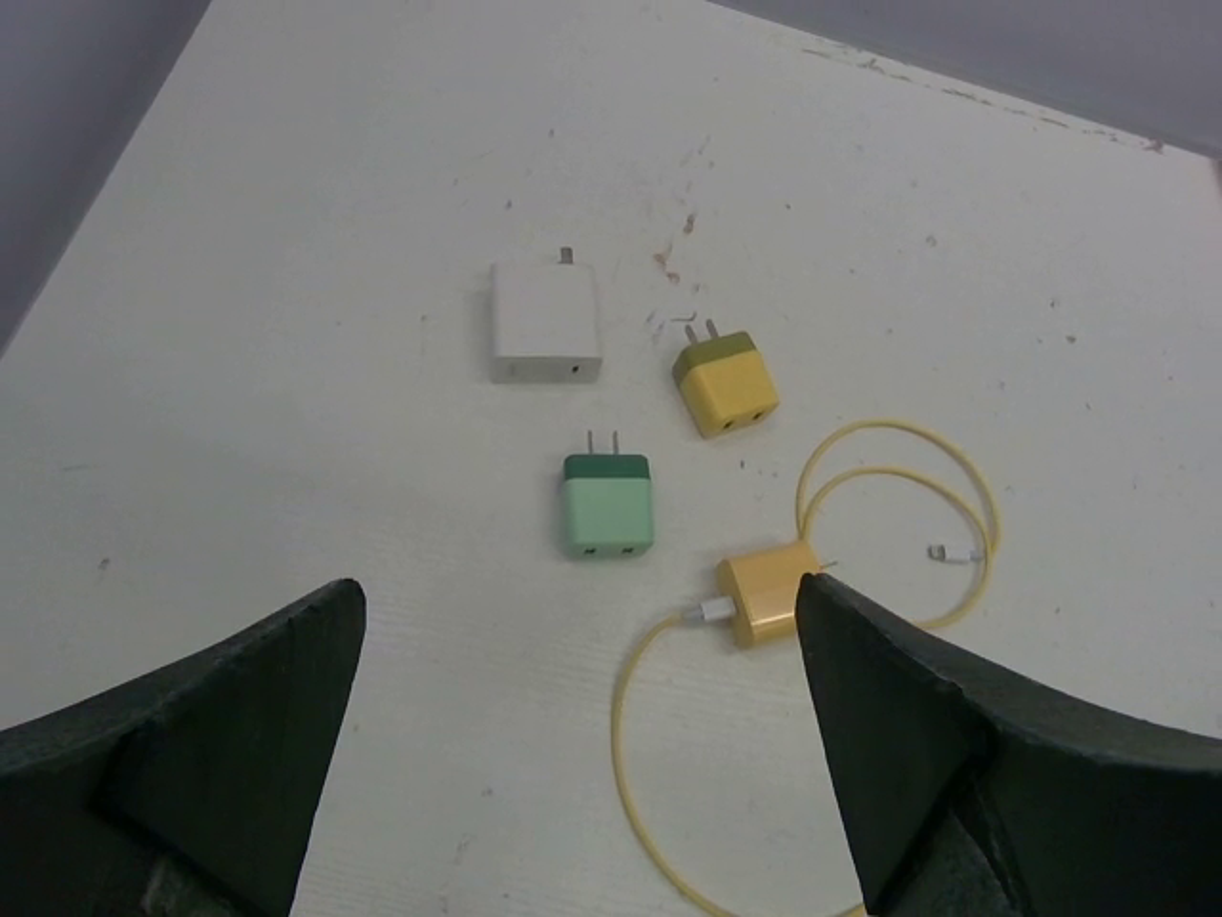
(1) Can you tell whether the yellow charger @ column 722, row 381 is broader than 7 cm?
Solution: No
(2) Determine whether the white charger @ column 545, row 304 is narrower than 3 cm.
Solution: No
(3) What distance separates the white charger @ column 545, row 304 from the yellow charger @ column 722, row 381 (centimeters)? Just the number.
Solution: 9.8
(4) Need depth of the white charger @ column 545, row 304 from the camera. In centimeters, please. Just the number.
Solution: 37.6
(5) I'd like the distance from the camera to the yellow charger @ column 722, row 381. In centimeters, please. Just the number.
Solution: 37.9
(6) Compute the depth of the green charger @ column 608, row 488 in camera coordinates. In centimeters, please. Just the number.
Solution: 34.5
